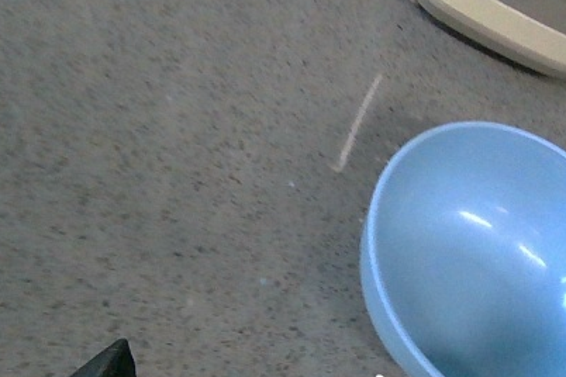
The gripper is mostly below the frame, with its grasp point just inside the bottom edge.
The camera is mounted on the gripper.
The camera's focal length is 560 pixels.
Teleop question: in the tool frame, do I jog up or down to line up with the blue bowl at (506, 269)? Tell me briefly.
It's down.
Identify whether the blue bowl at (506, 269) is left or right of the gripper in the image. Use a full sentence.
To reach the blue bowl at (506, 269), the hand has to go right.
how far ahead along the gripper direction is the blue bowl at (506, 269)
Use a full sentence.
For the fingertips to be even with the blue bowl at (506, 269), the arm must advance 15.9 centimeters.
